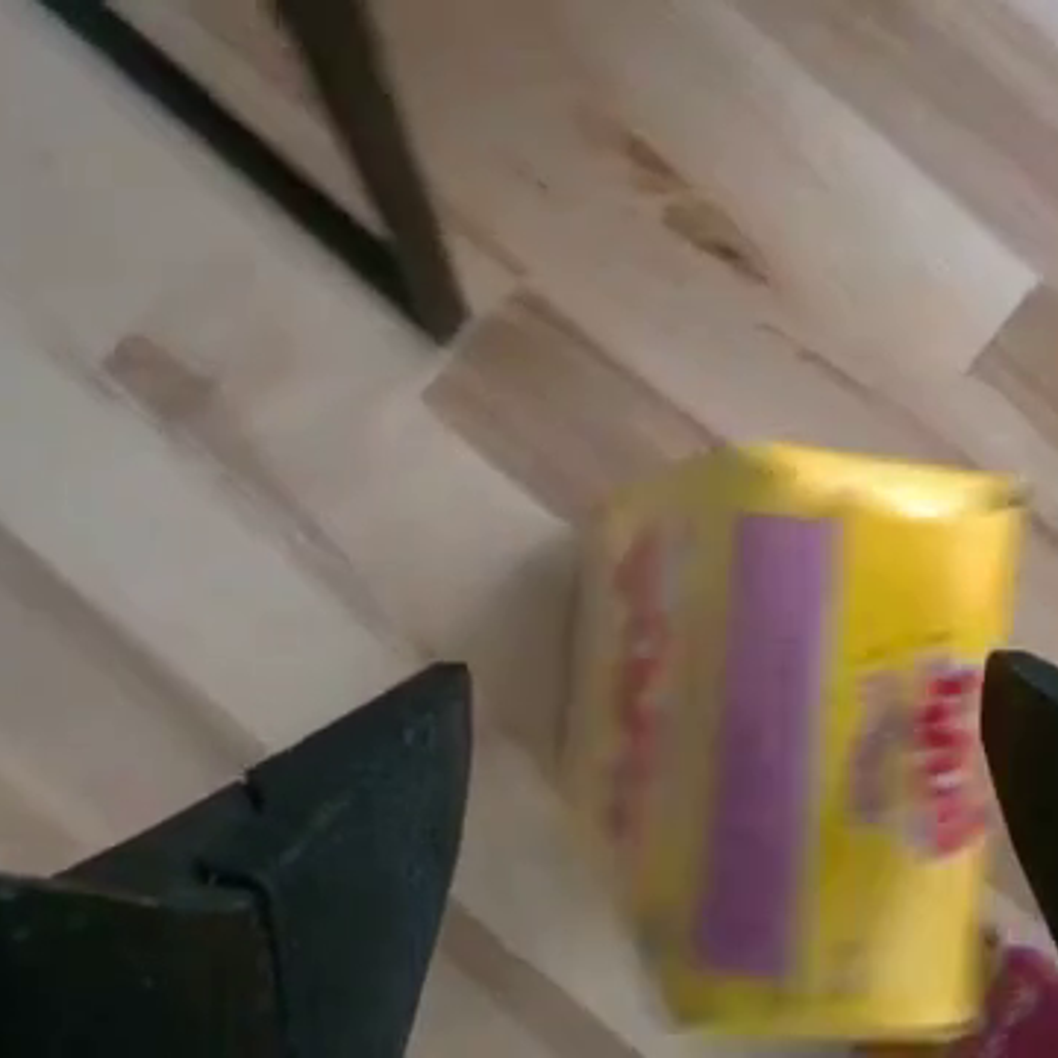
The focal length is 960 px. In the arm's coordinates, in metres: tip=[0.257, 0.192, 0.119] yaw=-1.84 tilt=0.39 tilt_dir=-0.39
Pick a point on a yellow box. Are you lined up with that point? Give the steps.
Yellow box: at (797, 577)
Where the gripper would land: (735, 680)
Offset right in the picture ≈ 0.008 m
Offset up in the picture ≈ 0.013 m
Picture right, in the arm's axes = (cos(yaw), sin(yaw)) = (cos(-1.84), sin(-1.84)) = (-0.266, -0.964)
Picture up, in the arm's axes = (-sin(yaw), cos(yaw)) = (0.964, -0.266)
Move = offset right × picture right + offset up × picture up = 0.008 × (-0.266, -0.964) + 0.013 × (0.964, -0.266) = (0.010, -0.011) m
Goal = tip + move = (0.257, 0.192) + (0.010, -0.011) = (0.267, 0.181) m
Length of the move = √(0.010² + (-0.011)²) = 0.015 m
Lined up (within 0.02 m)? 0.015 < 0.02, so yes
